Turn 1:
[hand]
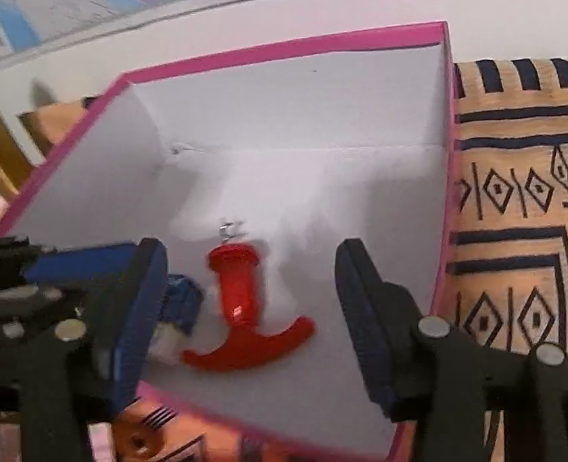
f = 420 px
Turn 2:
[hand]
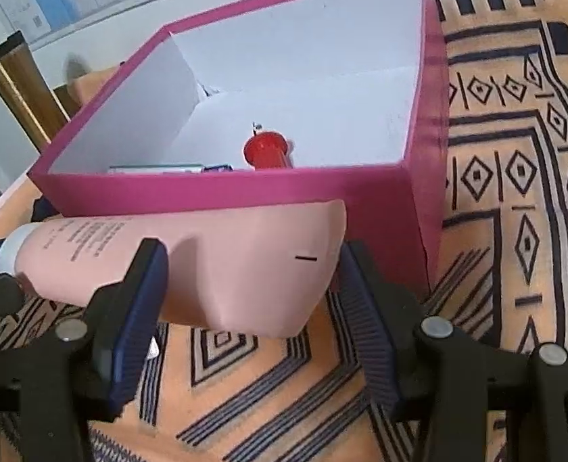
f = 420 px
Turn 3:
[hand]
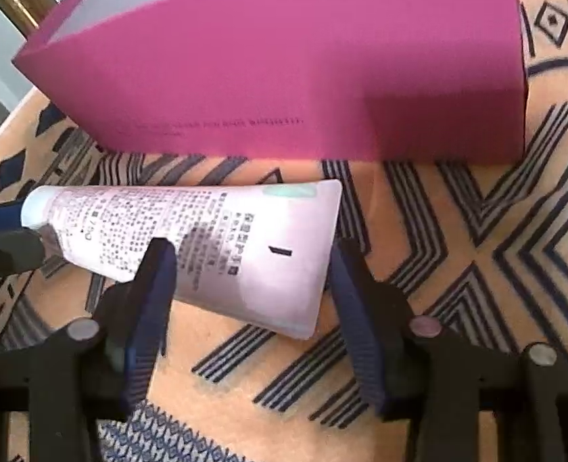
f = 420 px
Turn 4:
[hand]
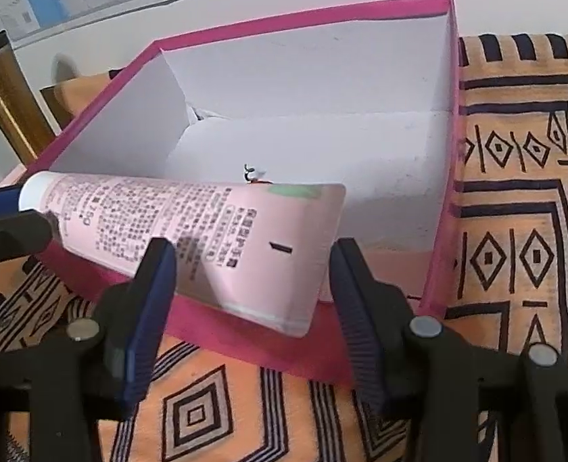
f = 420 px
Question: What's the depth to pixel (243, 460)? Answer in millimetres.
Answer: Roughly 203 mm from the viewpoint.

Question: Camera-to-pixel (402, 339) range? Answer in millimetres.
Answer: The depth is 83 mm.

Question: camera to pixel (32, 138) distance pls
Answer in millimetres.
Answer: Around 497 mm.

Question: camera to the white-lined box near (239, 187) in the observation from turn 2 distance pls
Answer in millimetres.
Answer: 191 mm, roughly.

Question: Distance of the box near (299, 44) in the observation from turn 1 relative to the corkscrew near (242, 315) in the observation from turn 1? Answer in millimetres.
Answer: About 185 mm apart.

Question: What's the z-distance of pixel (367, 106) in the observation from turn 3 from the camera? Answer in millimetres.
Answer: It's roughly 152 mm from the lens.

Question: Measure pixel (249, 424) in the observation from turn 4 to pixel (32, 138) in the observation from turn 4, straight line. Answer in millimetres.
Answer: Around 493 mm.

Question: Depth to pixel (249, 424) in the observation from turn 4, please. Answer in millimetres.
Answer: 216 mm, roughly.

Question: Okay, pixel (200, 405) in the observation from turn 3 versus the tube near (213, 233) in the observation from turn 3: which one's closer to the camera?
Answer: It looks like the tube near (213, 233) in the observation from turn 3 is nearer.

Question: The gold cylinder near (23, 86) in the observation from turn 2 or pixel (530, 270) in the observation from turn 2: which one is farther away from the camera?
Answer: The gold cylinder near (23, 86) in the observation from turn 2 is more distant.

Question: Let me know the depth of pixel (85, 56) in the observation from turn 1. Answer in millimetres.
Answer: About 457 mm from the camera.

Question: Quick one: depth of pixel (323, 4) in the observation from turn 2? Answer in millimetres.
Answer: Depth: 333 mm.

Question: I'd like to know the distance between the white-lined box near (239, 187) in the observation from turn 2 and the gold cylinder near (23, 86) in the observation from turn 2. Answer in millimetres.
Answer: 479 mm or so.

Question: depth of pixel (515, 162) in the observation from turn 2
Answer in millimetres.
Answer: It's about 254 mm away.

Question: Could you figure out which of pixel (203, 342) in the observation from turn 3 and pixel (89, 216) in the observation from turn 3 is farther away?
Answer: Pixel (203, 342) in the observation from turn 3 is the more distant one.

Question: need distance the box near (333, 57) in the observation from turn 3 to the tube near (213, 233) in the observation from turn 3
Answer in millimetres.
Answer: Looks like 72 mm.

